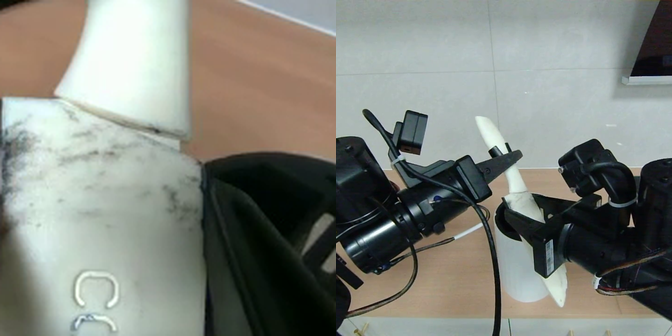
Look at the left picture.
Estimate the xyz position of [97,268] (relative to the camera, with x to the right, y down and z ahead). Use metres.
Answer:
(-0.015, 0.021, 0.120)

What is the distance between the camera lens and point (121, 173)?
12.5 centimetres

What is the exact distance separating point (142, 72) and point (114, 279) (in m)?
0.044

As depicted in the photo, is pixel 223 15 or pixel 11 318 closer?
pixel 11 318

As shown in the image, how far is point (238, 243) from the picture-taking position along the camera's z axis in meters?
0.115

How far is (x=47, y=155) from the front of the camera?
0.122 meters

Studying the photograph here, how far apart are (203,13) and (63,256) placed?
0.786 m

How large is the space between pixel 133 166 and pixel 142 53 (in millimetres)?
24

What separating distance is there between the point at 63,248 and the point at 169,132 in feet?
0.112

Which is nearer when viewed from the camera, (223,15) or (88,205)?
(88,205)

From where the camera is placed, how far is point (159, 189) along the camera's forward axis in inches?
5.00

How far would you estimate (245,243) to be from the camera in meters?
0.115

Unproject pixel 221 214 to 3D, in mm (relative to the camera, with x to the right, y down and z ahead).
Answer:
(10, 9, 122)

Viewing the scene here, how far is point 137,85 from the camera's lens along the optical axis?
12.7 centimetres

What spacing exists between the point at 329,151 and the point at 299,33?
0.226 metres

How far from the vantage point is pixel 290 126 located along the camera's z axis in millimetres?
707

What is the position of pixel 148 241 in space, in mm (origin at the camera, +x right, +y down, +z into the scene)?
(-4, 15, 124)

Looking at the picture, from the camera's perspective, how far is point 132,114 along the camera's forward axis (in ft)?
0.415

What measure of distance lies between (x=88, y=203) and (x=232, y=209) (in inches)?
1.14

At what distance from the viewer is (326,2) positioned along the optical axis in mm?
798
